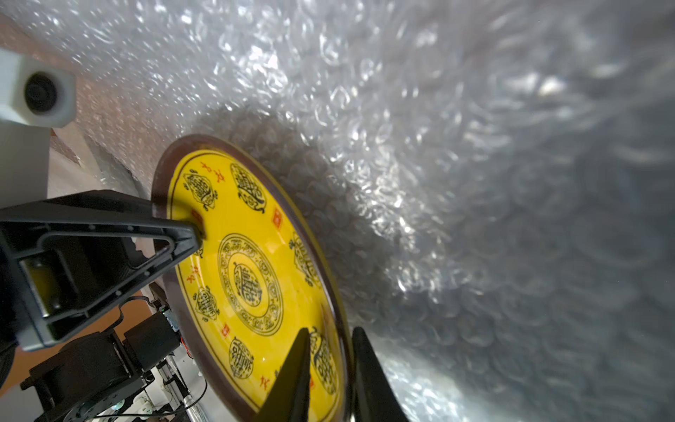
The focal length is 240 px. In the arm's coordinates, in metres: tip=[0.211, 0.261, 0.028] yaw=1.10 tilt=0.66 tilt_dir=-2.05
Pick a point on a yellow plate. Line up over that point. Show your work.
Yellow plate: at (251, 255)
Going straight down, the gripper lands at: (359, 308)
Offset right in the image ≈ -0.062 m
Offset up in the image ≈ 0.005 m
Image right, in the arm's axes = (cos(yaw), sin(yaw)) = (cos(1.10), sin(1.10)) = (0.454, 0.891)
Image up, in the arm's axes = (-sin(yaw), cos(yaw)) = (-0.891, 0.454)
Move = offset right × image right + offset up × image up = -0.062 × (0.454, 0.891) + 0.005 × (-0.891, 0.454) = (-0.033, -0.053) m
New position = tip + move = (0.211, 0.261) + (-0.033, -0.053) = (0.178, 0.208) m
Length of the move = √((-0.033)² + (-0.053)²) = 0.062 m
Lined up to begin with (within 0.02 m)? 0.062 ≥ 0.02, so no
